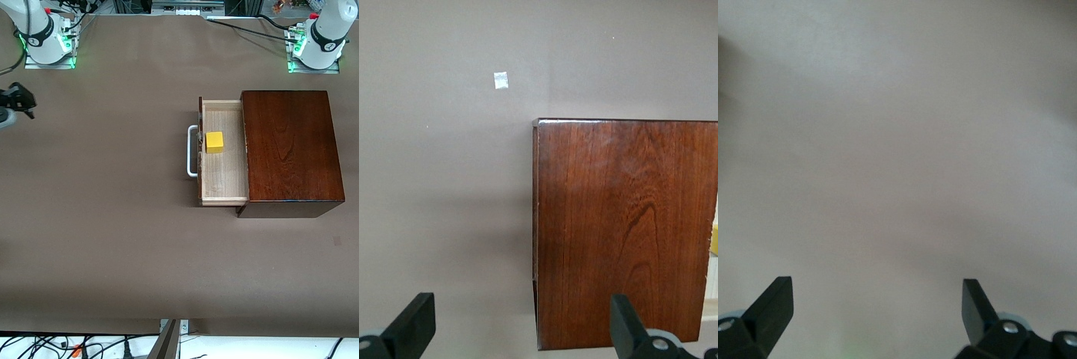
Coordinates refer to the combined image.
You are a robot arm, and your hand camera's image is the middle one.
The lateral correction needed for the box located at column 624, row 232 is to the right.
Along the tool axis, the box located at column 624, row 232 sits beyond the tool tip by 257 mm.
